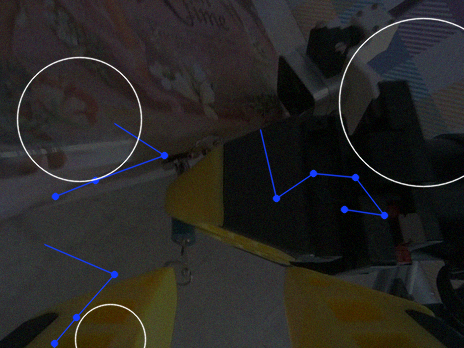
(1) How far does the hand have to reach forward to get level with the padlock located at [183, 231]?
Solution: 4.0 cm
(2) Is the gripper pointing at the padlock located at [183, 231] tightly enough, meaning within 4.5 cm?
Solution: Yes
